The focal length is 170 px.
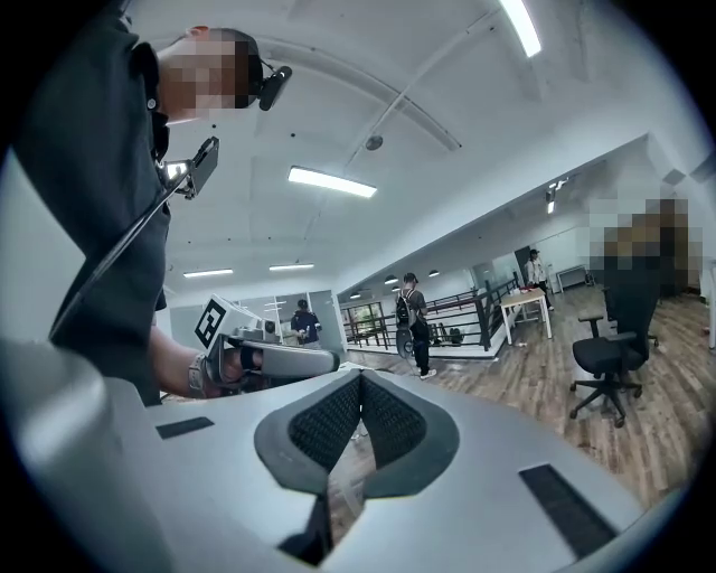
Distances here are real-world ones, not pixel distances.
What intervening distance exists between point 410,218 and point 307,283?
3568 millimetres

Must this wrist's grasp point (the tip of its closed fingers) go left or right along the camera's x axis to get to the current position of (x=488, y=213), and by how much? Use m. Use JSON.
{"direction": "right", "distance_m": 1.851}

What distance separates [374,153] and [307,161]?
107.3 cm

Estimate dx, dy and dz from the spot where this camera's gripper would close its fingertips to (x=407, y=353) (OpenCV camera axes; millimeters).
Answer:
(705, 952, 2259)

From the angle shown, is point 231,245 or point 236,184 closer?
point 236,184

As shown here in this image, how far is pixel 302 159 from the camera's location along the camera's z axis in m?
2.181

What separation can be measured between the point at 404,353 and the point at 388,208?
117.33 inches

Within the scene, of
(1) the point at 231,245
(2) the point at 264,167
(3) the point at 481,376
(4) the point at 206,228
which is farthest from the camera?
(1) the point at 231,245

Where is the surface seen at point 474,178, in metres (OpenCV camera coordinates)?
(1.734, -1.629, 2.030)

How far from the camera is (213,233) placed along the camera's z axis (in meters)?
3.036

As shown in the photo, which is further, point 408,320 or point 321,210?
point 321,210

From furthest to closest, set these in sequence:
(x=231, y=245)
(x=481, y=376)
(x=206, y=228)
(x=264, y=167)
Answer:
(x=231, y=245)
(x=206, y=228)
(x=264, y=167)
(x=481, y=376)

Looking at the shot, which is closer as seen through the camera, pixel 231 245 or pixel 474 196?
pixel 474 196

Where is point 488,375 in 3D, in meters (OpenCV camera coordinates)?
(1.642, 1.160, 1.722)

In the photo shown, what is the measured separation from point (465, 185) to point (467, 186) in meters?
0.029

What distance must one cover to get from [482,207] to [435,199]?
0.868 meters

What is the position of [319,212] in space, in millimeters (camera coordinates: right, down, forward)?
(-918, -1631, 3522)

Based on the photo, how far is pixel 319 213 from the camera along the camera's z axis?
11.595ft

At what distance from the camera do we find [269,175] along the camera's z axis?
226.7 cm

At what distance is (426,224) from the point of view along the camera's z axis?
290.2 centimetres

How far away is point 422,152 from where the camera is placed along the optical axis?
91.50 inches

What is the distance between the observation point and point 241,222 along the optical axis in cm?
308.3

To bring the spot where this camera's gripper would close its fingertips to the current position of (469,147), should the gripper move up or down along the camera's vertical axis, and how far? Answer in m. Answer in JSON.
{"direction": "up", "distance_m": 2.223}

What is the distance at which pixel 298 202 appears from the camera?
10.119 feet

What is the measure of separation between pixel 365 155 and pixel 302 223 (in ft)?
7.048

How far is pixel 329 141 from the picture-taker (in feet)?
6.516

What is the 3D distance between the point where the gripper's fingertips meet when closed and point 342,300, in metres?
5.332
